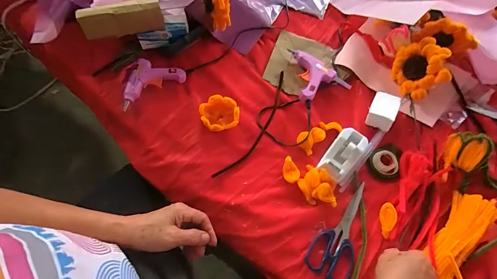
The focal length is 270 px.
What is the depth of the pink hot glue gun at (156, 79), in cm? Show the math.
Edge pixels: (123, 107), (186, 75)
True size ≈ 14.6 cm
Apparent size = √((186 - 123)² + (107 - 75)²) = 71 px
Distance from the camera = focal length · true size / apparent size = 270 · 14.6 / 71 = 55.5 cm
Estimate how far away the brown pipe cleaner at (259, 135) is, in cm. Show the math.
Edge pixels: (283, 72), (212, 178)
True size ≈ 25.2 cm
Apparent size = √((283 - 212)² + (178 - 72)²) = 128 px
Distance from the camera = focal length · true size / apparent size = 270 · 25.2 / 128 = 53.2 cm
